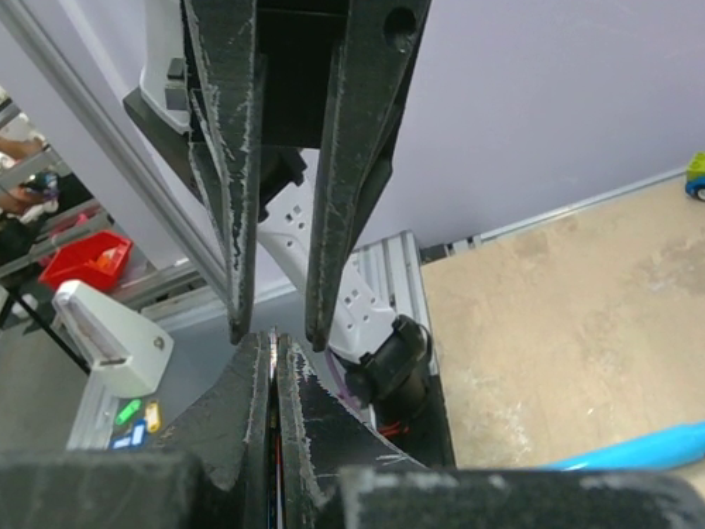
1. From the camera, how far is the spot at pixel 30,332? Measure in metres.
Looks like 2.776 m.
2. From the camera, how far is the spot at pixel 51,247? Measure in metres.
Looks like 1.516 m.
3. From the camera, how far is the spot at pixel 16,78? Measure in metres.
Looks like 0.876 m.
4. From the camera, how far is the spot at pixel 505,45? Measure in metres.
Looks like 0.759 m.
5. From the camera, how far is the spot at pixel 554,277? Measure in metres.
Looks like 0.787 m.
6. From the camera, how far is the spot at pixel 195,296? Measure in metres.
Looks like 1.056 m.
